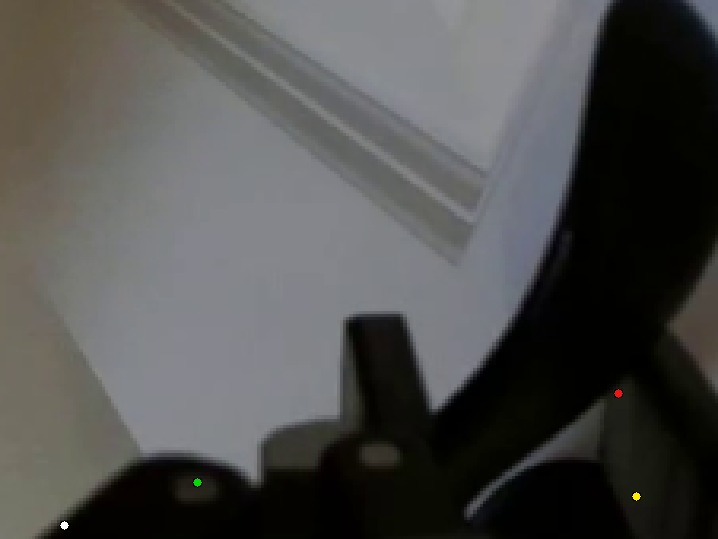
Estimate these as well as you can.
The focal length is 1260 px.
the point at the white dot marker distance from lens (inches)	4
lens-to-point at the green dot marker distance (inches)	5
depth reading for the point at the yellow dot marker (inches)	6
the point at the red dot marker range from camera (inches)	6
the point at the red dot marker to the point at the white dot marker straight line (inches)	3
